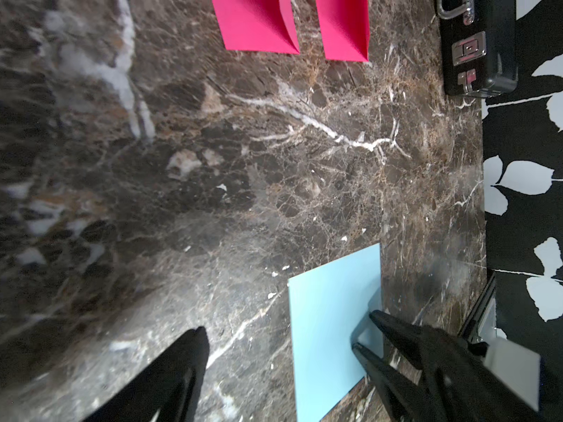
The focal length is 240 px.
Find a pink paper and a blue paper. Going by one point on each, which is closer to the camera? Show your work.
Pink paper: at (257, 27), depth ≈ 14.5 cm
Blue paper: at (334, 293), depth ≈ 19.8 cm
Comparison: 14.5 < 19.8
Closer: pink paper
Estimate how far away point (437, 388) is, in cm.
9.8
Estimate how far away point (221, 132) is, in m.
0.13
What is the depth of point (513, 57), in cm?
41.4
